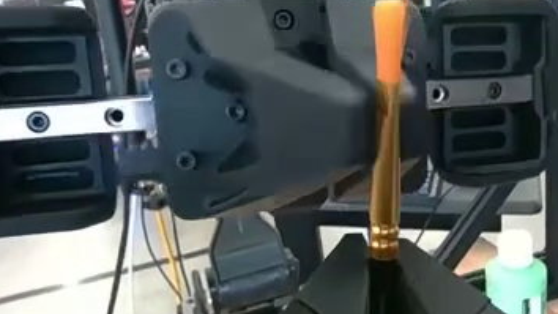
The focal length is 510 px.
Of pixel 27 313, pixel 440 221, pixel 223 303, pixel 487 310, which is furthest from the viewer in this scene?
pixel 27 313

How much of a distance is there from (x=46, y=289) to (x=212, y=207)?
2799 millimetres

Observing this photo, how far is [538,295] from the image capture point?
401 millimetres

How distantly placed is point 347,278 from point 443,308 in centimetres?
1.7

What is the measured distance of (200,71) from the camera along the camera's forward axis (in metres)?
0.14

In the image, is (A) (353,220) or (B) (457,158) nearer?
(B) (457,158)

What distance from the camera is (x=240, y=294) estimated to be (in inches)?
18.94

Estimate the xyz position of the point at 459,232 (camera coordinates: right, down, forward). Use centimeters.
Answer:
(19.2, 8.0, 52.5)

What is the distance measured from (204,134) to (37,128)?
5.0cm

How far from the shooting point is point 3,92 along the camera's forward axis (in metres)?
0.15

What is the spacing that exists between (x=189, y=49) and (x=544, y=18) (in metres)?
0.12

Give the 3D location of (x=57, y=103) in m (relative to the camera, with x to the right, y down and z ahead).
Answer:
(-0.062, -0.015, 0.152)

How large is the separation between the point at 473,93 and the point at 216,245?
362 mm

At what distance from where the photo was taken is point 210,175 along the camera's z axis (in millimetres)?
141

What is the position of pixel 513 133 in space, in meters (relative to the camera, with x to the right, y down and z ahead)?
(0.085, -0.009, 0.178)

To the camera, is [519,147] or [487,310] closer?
[487,310]

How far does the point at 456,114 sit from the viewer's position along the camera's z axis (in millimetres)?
178

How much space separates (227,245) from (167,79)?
0.37 meters

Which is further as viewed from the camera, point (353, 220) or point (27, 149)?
point (353, 220)

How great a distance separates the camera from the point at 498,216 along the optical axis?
0.71m

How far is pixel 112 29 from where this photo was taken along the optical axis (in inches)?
38.77

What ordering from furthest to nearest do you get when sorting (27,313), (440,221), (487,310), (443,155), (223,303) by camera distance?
(27,313), (440,221), (223,303), (443,155), (487,310)

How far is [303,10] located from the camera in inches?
5.83
